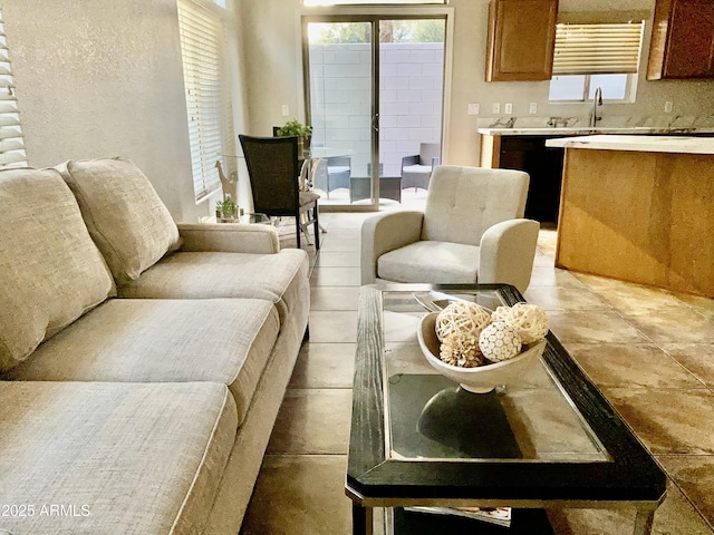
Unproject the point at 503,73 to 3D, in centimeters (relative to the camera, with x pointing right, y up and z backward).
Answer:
(149, 198, -536)

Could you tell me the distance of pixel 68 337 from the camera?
1541mm

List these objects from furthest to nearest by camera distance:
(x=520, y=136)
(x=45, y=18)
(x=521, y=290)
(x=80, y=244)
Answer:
(x=520, y=136)
(x=521, y=290)
(x=45, y=18)
(x=80, y=244)

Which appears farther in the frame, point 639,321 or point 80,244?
point 639,321

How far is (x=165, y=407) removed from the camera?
1.14 metres

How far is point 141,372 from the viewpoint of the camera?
1338 millimetres

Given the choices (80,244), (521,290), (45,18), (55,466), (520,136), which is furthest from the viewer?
(520,136)

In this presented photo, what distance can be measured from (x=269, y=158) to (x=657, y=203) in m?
2.62

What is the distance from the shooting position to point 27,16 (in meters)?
1.96

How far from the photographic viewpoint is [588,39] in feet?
17.8

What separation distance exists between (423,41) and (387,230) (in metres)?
5.59

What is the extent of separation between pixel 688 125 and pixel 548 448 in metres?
5.84

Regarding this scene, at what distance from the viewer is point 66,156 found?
224 centimetres

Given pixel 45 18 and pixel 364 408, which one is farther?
pixel 45 18

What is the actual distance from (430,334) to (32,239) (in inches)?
44.6

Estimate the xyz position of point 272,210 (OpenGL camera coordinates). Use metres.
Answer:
(-0.65, 0.44, -4.05)

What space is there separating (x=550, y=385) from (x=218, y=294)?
119 cm

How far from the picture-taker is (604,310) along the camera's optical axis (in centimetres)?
306

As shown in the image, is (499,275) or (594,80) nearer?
(499,275)

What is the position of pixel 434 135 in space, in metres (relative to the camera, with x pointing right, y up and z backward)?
(1.14, 1.95, -7.79)

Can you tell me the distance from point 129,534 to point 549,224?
17.2ft

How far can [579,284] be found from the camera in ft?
11.6

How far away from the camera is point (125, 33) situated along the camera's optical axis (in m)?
2.74
